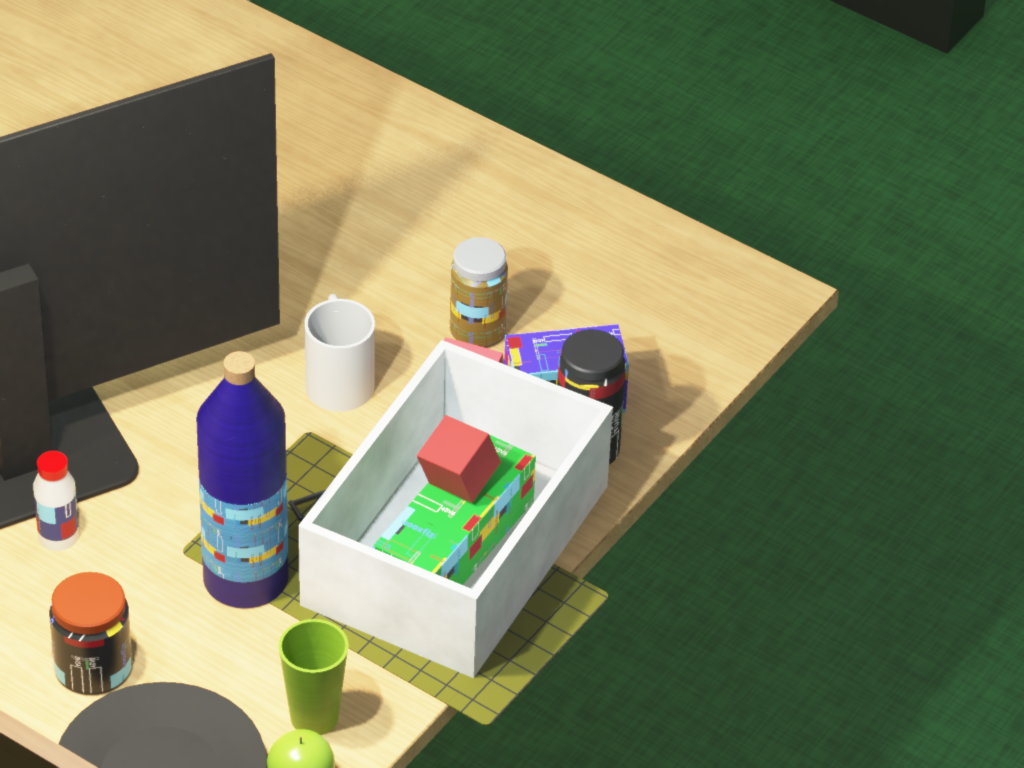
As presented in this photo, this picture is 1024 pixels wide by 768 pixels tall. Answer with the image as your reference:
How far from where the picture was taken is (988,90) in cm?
574.2

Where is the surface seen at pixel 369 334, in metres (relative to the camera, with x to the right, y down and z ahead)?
(-0.150, -0.052, 4.154)

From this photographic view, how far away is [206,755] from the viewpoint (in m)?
3.87

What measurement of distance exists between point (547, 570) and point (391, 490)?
19.2 centimetres

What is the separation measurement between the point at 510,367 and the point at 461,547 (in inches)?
8.52

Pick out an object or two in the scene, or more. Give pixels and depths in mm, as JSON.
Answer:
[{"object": "cube", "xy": [458, 458], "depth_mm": 3976}, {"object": "cup", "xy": [313, 673], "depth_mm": 3810}]

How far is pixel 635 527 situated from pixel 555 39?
0.97 m

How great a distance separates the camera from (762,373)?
427.1 centimetres

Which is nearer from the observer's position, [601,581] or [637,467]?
[637,467]

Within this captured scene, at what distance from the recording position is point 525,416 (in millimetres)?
4115

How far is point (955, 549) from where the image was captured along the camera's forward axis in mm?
5107

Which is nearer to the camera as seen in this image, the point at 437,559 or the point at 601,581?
the point at 437,559

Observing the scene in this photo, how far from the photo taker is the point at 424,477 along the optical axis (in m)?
4.14

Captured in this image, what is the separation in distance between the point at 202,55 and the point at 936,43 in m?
1.55

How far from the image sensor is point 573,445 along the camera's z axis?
410.8 centimetres

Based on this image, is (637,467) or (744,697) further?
(744,697)

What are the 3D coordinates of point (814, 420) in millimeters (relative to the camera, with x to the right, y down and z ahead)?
(404, 49, 5263)

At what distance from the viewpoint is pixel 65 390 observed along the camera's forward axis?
4.10 metres
